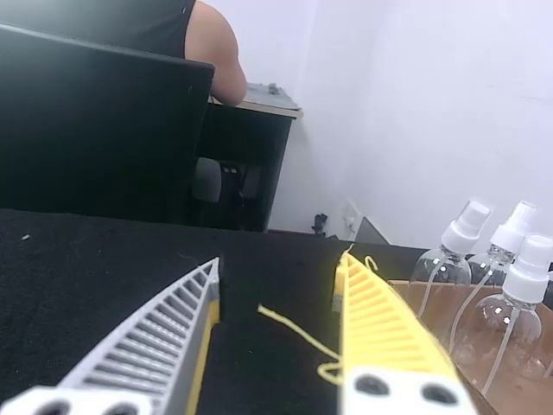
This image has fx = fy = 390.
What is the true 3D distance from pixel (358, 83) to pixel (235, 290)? 51.7 inches
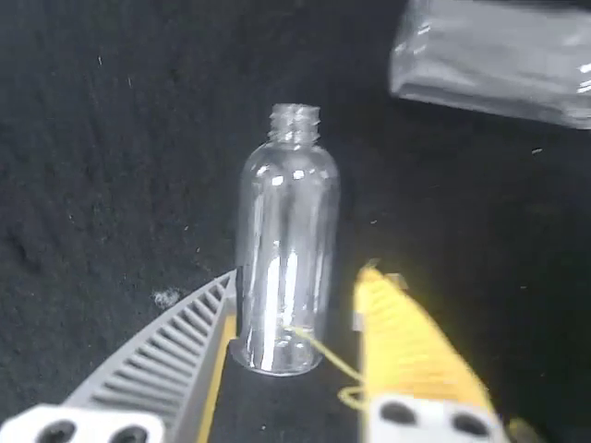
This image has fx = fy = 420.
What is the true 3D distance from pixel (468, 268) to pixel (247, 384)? 5.0 inches
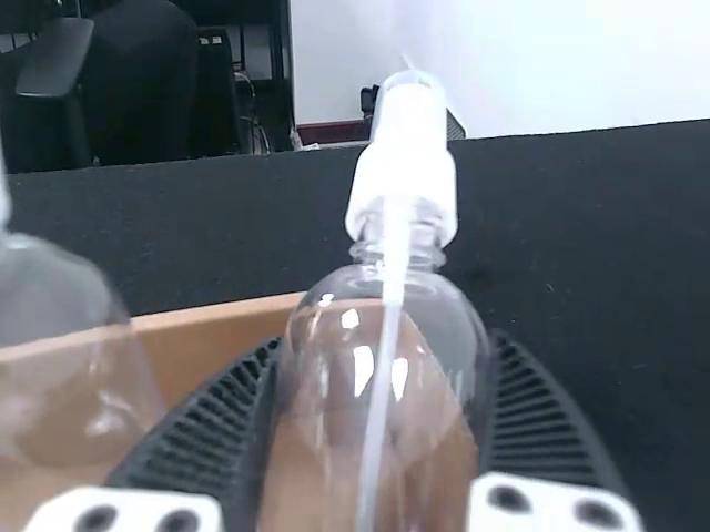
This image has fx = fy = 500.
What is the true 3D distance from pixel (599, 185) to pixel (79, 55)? 28.9 inches
